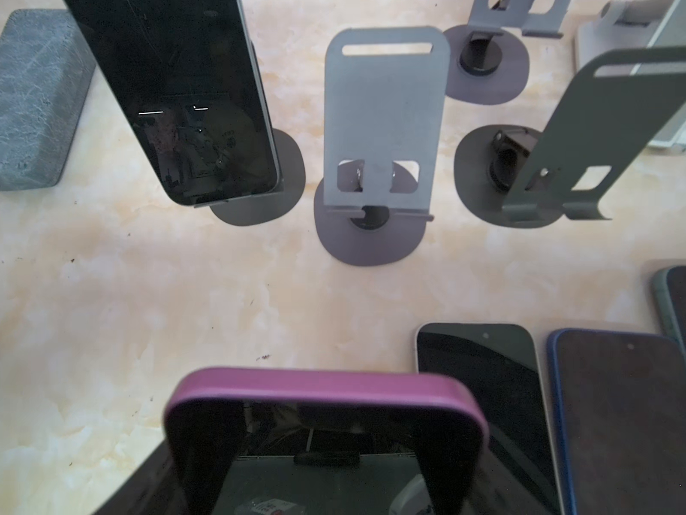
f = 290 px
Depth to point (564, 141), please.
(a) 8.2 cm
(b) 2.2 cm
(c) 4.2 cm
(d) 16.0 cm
d
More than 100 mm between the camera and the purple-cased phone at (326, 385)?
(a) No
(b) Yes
a
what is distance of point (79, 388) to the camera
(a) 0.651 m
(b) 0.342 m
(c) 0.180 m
c
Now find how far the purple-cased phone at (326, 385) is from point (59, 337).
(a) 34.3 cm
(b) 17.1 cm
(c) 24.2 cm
c
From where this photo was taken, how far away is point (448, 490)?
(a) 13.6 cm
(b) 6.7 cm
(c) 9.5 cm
b
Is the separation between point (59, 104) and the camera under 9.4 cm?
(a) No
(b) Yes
a
